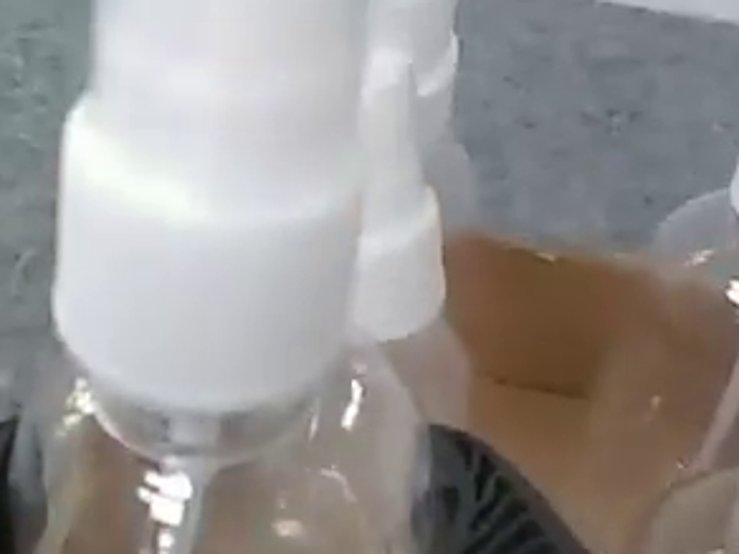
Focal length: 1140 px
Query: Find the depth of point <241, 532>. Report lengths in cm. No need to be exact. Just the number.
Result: 12
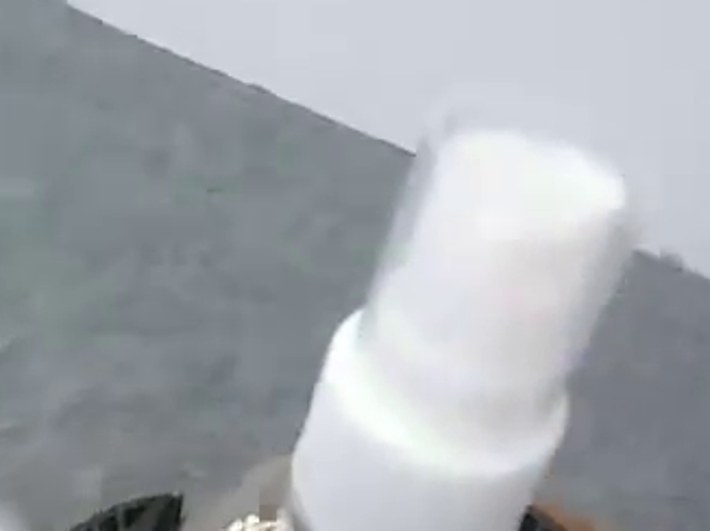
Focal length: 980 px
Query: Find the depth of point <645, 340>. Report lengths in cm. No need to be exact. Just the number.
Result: 47
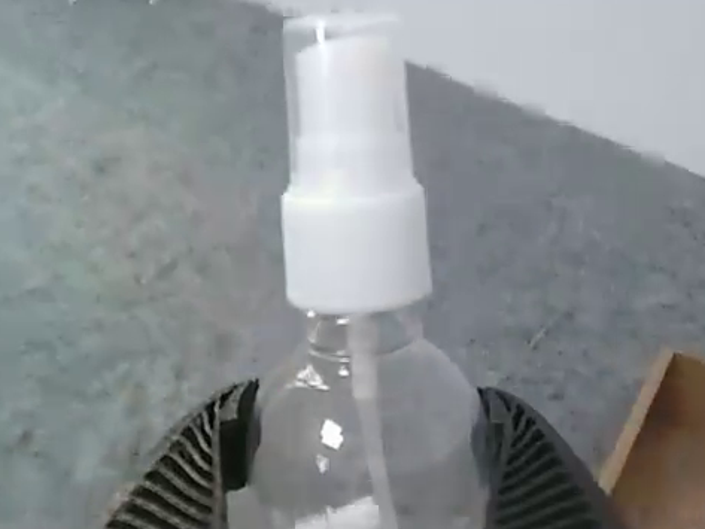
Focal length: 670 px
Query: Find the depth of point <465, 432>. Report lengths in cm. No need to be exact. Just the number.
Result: 12
